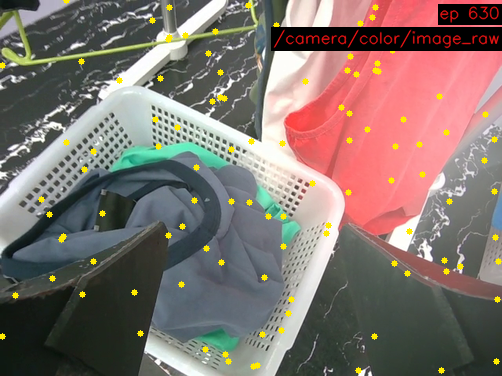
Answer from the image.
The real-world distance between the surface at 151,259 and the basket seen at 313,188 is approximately 11.6 inches.
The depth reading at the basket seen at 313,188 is 15.6 inches.
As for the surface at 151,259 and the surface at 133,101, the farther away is the surface at 133,101.
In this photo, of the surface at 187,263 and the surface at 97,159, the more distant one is the surface at 97,159.
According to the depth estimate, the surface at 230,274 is 11.0 inches from the camera.
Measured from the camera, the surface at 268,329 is 12.6 inches away.
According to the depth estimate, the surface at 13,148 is 18.9 inches from the camera.
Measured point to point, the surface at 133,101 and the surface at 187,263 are 10.8 inches apart.
